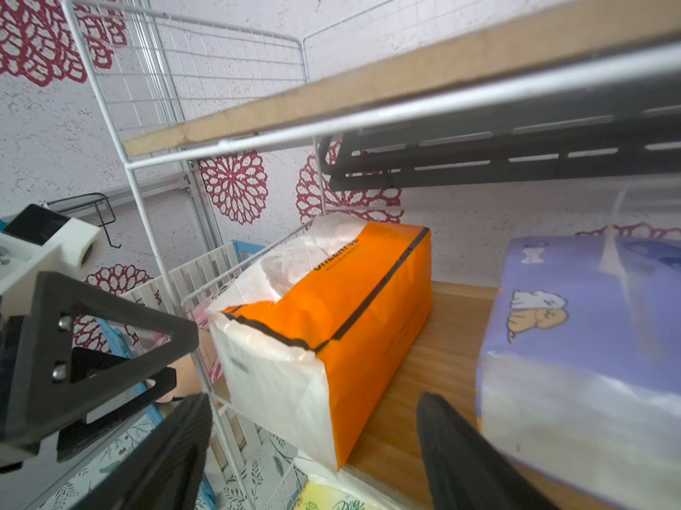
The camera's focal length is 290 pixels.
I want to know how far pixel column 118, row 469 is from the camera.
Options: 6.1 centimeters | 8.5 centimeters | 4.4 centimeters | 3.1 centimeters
6.1 centimeters
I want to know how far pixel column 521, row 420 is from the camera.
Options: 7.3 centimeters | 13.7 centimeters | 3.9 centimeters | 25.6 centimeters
13.7 centimeters
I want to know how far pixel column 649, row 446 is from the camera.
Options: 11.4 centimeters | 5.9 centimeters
11.4 centimeters
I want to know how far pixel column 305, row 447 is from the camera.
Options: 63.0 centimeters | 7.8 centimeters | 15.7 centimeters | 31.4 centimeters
15.7 centimeters
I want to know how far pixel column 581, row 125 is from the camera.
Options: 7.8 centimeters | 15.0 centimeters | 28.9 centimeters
28.9 centimeters
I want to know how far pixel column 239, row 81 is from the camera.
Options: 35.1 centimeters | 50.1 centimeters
50.1 centimeters
